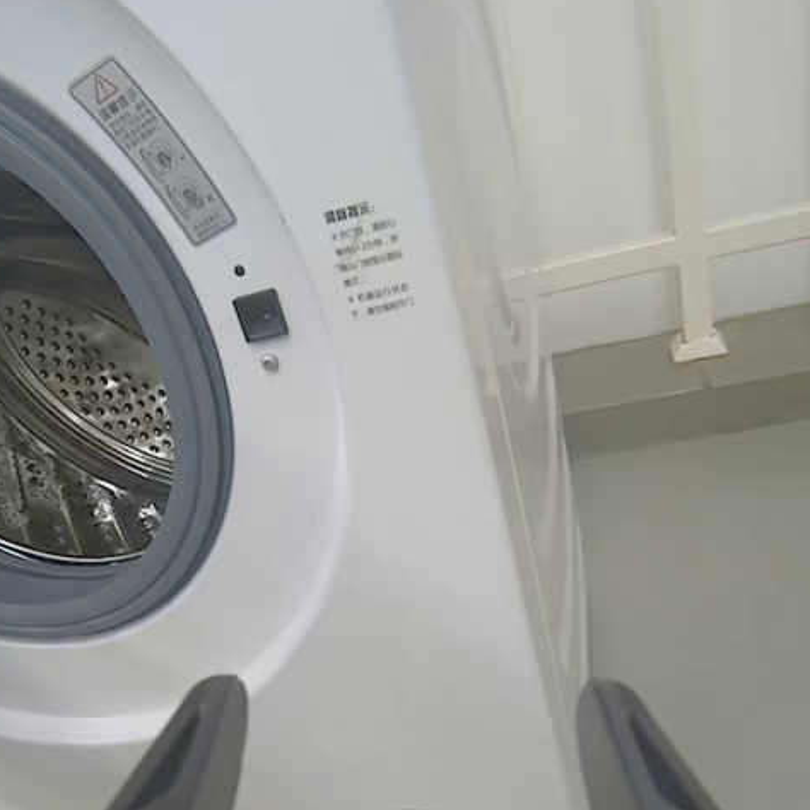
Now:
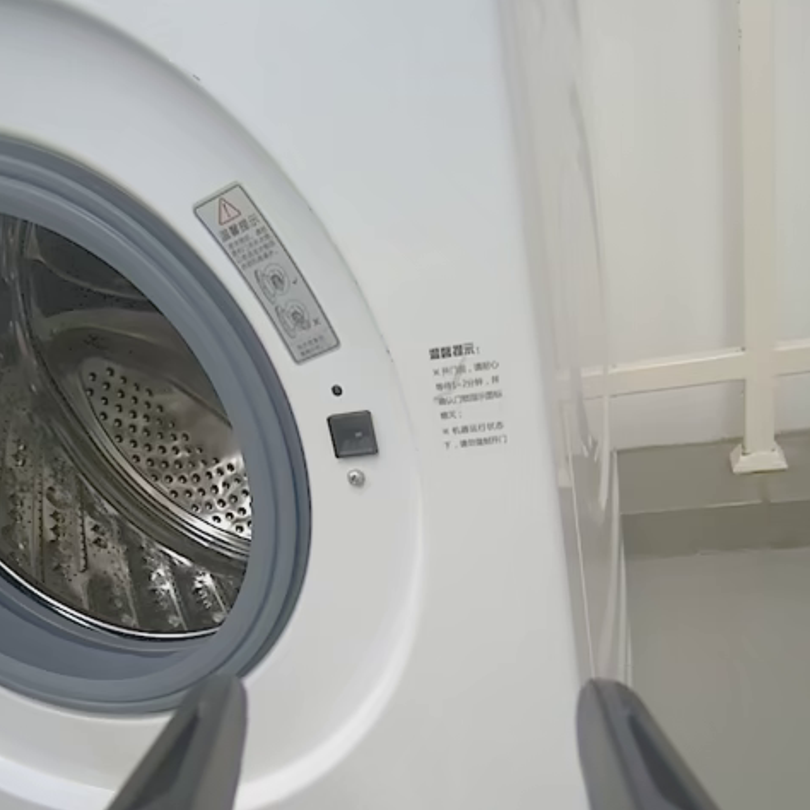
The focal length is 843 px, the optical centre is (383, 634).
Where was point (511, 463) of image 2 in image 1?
[420, 326]
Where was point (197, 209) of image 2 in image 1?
[72, 89]
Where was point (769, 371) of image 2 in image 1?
[702, 254]
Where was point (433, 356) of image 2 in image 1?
[329, 220]
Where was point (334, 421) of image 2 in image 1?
[240, 303]
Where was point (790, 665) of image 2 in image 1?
[739, 546]
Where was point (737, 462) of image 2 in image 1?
[677, 351]
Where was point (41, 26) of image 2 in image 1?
out of view
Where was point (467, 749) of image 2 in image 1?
[411, 632]
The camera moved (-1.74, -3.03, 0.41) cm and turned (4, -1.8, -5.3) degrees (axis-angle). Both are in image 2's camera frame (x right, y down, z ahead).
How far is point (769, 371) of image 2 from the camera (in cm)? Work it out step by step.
In image 1: (702, 254)
Lens distortion: small
Without the rotation = (702, 254) rotated by (-4, 1.8, 5.3) degrees = (754, 350)
Shift in y = 350 − 371 = -21 px
Pixels from centre = 350 − 634 = -284 px
Depth = (focal length × move down − pixels from centre × move ahead) ÷ shift = (843 × (-3.03) − (-284) × 0.41) ÷ (-21) = (-2554.29 − (-116.44)) ÷ (-21) = -2437.85 ÷ (-21) = 116.1 cm
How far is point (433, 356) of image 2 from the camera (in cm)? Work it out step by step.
In image 1: (329, 220)
Lens distortion: small
Without the rotation = (329, 220) rotated by (-4, 1.8, 5.3) degrees = (391, 289)
Shift in y = 289 − 356 = -67 px
Pixels from centre = 289 − 634 = -345 px
Depth = (focal length × move down − pixels from centre × move ahead) ÷ shift = (843 × (-3.03) − (-345) × 0.41) ÷ (-67) = (-2554.29 − (-141.45)) ÷ (-67) = -2412.84 ÷ (-67) = 36.0 cm
